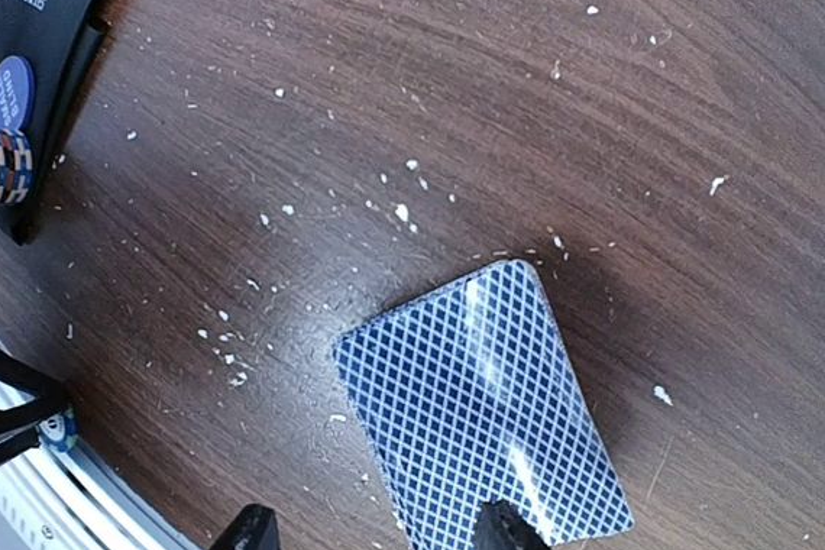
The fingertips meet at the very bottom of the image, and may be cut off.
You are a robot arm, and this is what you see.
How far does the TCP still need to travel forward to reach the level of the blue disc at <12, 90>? around 15.9 cm
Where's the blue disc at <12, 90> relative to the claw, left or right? left
